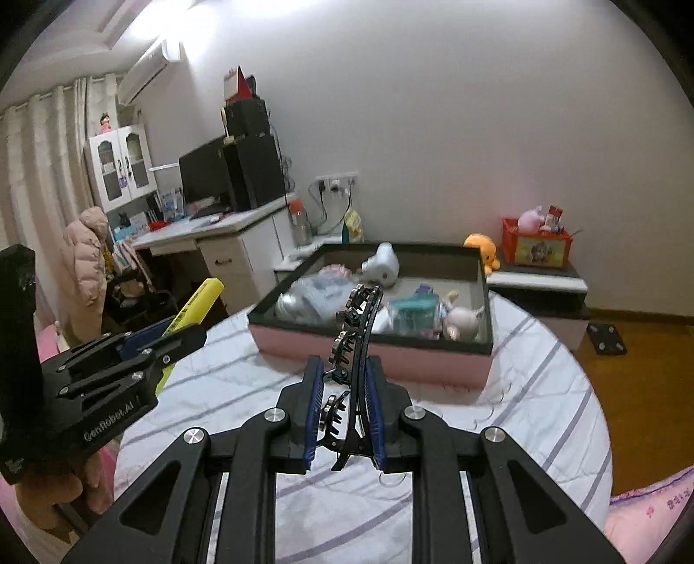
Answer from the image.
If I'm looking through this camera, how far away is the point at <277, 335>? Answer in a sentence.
In camera coordinates, the point at <277, 335> has a depth of 12.0 inches.
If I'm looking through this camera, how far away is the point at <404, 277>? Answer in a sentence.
In camera coordinates, the point at <404, 277> has a depth of 17.1 inches.
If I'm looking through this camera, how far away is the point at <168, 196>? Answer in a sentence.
In camera coordinates, the point at <168, 196> has a depth of 70.1 inches.
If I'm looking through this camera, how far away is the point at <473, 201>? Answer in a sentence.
In camera coordinates, the point at <473, 201> has a depth of 44.1 inches.
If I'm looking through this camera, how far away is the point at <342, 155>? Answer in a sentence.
In camera coordinates, the point at <342, 155> has a depth of 48.4 inches.
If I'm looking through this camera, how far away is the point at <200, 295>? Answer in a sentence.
In camera coordinates, the point at <200, 295> has a depth of 6.8 inches.
